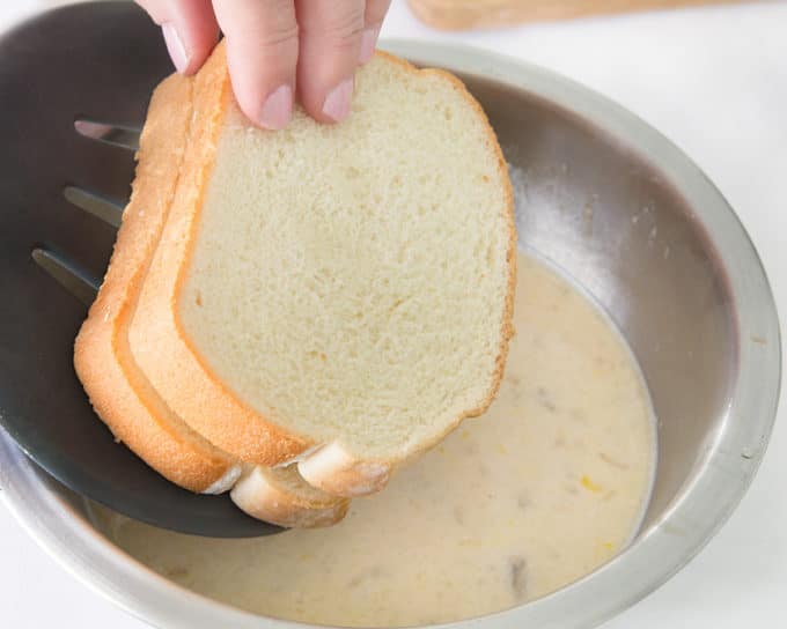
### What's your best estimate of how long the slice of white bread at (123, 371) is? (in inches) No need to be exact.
About 5 inches

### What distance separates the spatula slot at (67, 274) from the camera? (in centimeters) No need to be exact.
About 45 centimeters

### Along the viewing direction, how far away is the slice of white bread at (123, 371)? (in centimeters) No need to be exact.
About 42 centimeters

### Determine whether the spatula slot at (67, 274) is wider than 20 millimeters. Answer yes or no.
No

